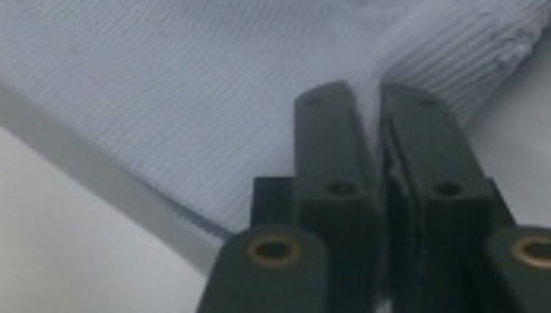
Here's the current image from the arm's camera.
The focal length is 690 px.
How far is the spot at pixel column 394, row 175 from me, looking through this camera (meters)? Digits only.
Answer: 0.084
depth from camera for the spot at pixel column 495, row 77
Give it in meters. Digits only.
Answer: 0.106
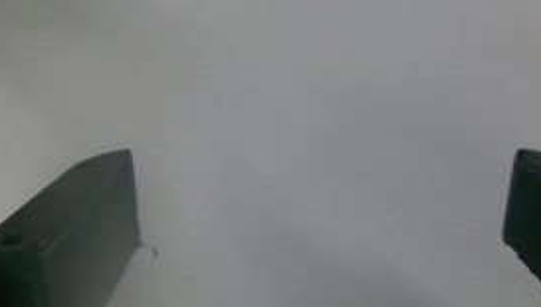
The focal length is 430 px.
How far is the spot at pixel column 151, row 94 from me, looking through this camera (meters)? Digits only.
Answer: 0.206
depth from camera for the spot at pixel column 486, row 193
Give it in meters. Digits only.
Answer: 0.154
